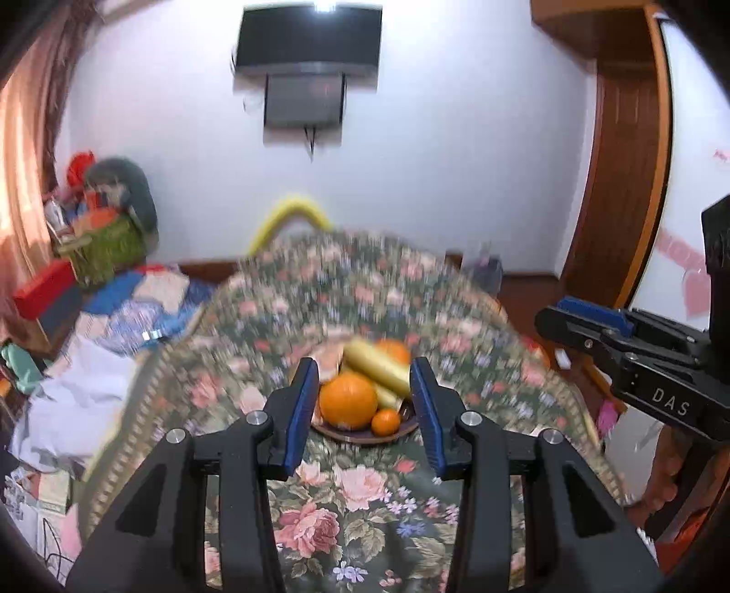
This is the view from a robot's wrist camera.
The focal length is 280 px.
### i need the depth for the plate at (365,433)
Answer in mm. A rough figure will do.
299

### Is the spot at (202,238) out past 1100 millimetres from the camera?
Yes.

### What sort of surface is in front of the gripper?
A table with a floral cloth

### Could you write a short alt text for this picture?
A gripper with two dark fingers reaches toward a dish of orange and yellow items in a cluttered room.

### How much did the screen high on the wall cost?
Can't tell from the photo

